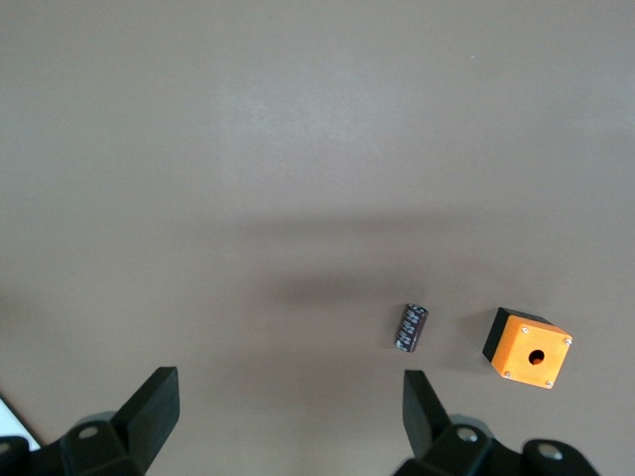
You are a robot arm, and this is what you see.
(1) how much to nudge the hand left or right for the small dark cylinder
Solution: Roughly 5.5 in to the right.
(2) how far in front of the tool tip is the small dark cylinder, along the approach
Solution: Looks like 13.8 in.
